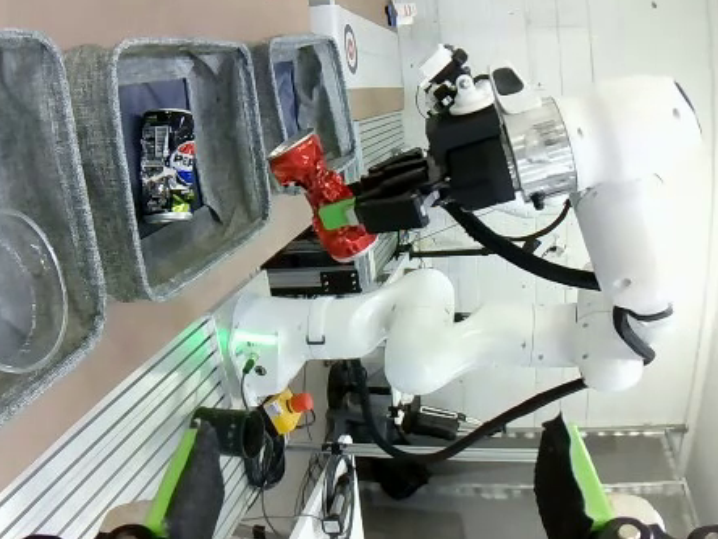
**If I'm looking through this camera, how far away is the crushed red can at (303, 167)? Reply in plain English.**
It's roughly 20.1in from the lens.

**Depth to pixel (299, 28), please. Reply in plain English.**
Maybe 40.2in.

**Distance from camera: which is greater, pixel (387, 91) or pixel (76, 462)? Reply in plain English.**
Pixel (387, 91) is the farther one.

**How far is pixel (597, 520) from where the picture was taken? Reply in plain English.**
Somewhere near 3.8in.

